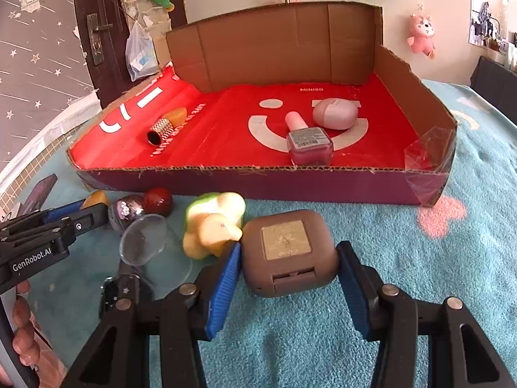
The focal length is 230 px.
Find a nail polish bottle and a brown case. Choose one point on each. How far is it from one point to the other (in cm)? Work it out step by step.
Nail polish bottle: pixel (309, 145), depth ≈ 17.9 cm
Brown case: pixel (288, 249), depth ≈ 11.0 cm
Offset in the image plane ≈ 6.6 cm
Depth offset = 17.9 - 11.0 = 6.9 cm
Straight-line distance = sqrt(offset in the image plane^2 + depth offset^2) = sqrt(6.6^2 + 6.9^2) = 9.5 cm
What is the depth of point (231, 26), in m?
0.29
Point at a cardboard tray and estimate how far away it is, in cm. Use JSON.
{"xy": [242, 69], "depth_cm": 33.9}
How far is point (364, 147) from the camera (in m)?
0.21
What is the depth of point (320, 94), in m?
0.31
